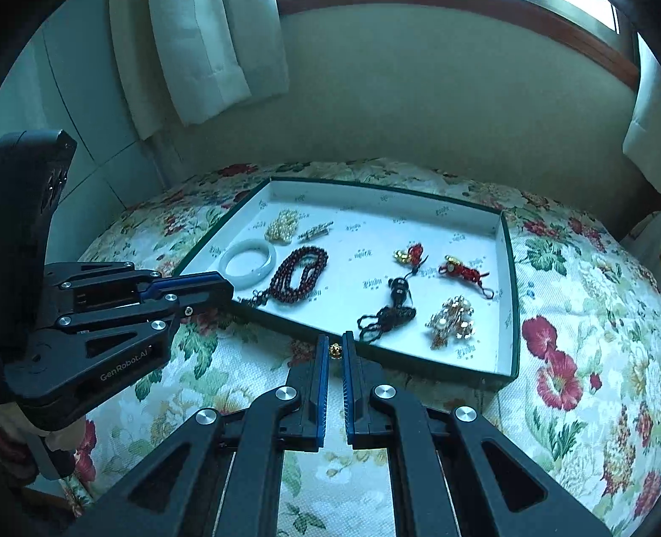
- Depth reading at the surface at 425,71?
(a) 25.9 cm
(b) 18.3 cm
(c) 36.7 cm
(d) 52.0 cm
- (c) 36.7 cm
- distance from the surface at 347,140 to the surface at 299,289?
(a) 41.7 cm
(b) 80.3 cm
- (a) 41.7 cm
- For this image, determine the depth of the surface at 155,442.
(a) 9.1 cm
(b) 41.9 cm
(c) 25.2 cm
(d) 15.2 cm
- (d) 15.2 cm
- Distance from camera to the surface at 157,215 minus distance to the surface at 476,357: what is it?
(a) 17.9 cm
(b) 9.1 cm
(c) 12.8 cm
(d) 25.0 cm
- (d) 25.0 cm
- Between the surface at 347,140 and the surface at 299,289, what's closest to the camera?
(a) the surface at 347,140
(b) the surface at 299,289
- (b) the surface at 299,289
